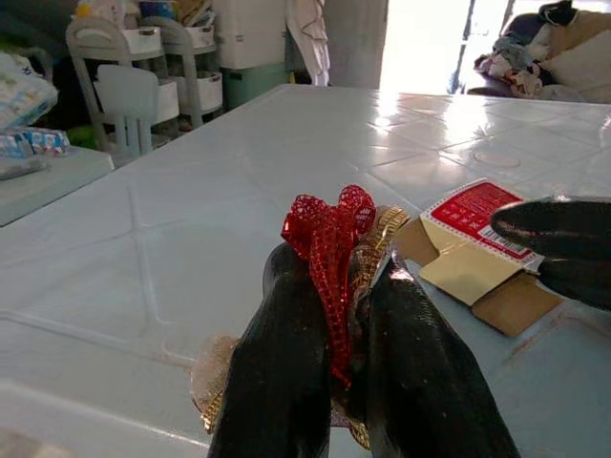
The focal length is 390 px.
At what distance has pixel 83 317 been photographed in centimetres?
20.9

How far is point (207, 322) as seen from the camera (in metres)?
0.207

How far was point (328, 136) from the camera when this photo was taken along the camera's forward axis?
0.494 m

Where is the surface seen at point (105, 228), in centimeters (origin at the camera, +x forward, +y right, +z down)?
(28.5, -15.2, 0.1)

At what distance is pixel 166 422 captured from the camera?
0.157 m

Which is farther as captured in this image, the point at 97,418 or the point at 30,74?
the point at 30,74

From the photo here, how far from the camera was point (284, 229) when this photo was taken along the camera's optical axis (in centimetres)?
8.1

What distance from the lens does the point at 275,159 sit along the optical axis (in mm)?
417

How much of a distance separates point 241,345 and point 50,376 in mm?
166

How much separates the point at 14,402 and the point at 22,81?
1374mm

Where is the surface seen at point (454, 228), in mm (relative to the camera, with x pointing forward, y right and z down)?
(259, 99, 1)

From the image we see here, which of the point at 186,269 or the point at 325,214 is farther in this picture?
the point at 186,269

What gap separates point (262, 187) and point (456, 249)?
0.605 ft

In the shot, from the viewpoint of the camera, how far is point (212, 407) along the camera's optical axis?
7.5 centimetres

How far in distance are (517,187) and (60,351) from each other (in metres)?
0.399

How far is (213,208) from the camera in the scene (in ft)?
1.044

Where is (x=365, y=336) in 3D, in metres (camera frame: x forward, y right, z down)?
(0.068, 0.010, 0.019)

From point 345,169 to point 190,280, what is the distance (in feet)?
0.714

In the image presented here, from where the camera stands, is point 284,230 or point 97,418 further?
point 97,418

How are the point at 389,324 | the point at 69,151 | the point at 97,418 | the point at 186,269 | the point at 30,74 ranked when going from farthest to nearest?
the point at 30,74 > the point at 69,151 > the point at 186,269 > the point at 97,418 > the point at 389,324

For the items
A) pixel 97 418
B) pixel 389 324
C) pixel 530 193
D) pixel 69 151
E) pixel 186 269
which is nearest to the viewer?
pixel 389 324

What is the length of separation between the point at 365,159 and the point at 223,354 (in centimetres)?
37.1

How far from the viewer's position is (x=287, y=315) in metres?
0.063
